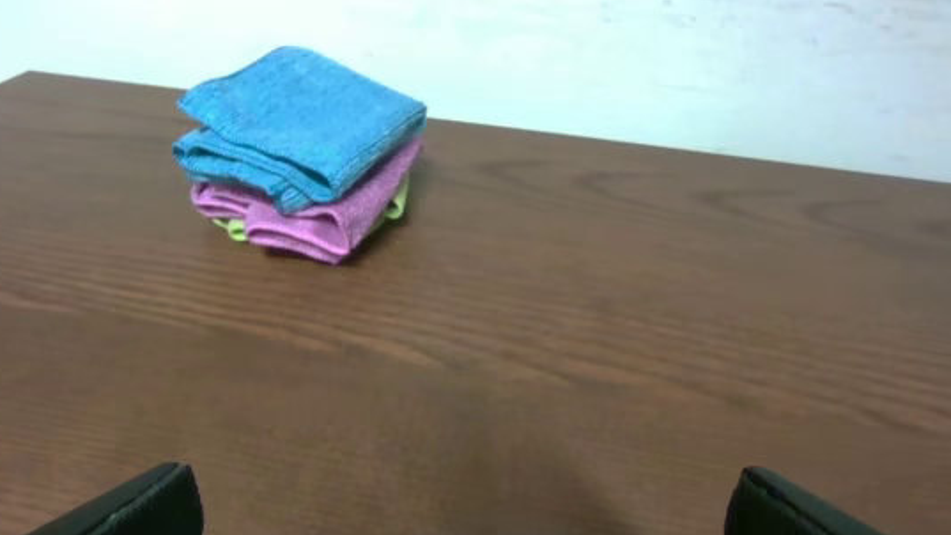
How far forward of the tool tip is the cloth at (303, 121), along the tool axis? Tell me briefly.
About 13 in.
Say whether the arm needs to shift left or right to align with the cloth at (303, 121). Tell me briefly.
Confirmed: left.
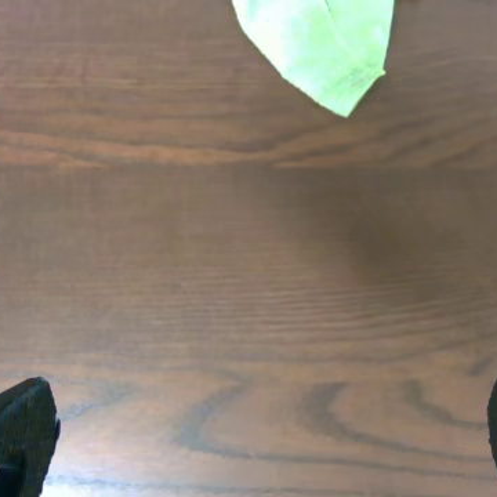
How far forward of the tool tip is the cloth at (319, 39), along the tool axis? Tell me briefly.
About 15 in.
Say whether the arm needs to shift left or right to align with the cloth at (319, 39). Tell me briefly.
Confirmed: right.
